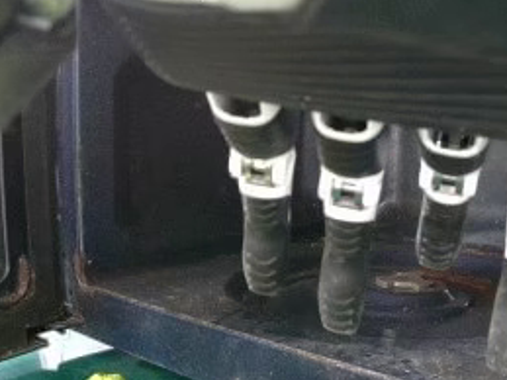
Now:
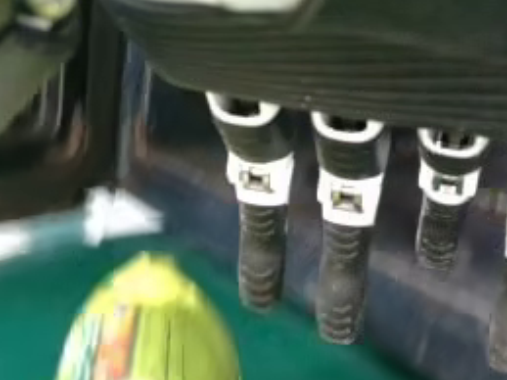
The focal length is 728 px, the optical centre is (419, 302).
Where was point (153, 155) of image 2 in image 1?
[94, 285]
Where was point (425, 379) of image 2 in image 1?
out of view
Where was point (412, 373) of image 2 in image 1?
out of view
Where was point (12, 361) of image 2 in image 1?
out of view
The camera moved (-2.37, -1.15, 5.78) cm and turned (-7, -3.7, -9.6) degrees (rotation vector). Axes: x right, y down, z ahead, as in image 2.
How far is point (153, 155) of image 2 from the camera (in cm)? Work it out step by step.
In image 1: (94, 285)
Lens distortion: too large to triangulate
Depth ≈ 36.4 cm
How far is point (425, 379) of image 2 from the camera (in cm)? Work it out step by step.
In image 1: out of view, so can't triangulate
Depth ≈ 29.0 cm
